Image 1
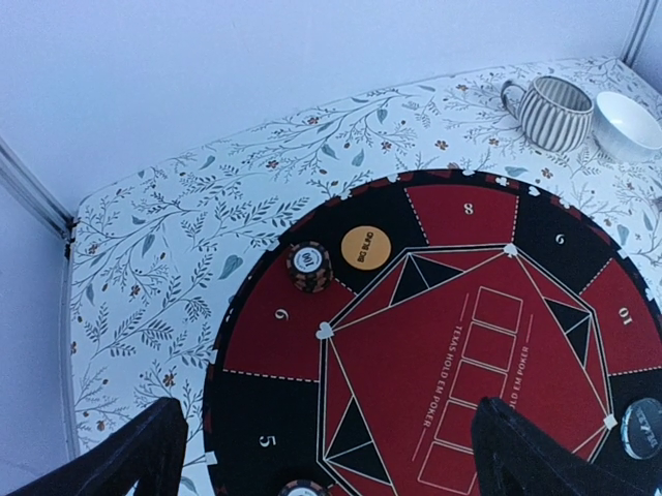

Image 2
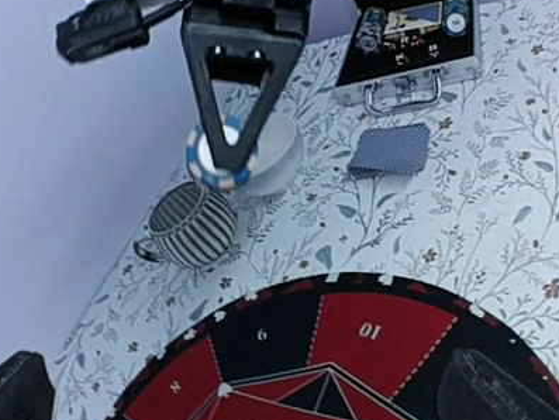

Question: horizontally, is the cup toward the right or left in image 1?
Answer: right

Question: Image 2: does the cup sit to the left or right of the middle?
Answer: left

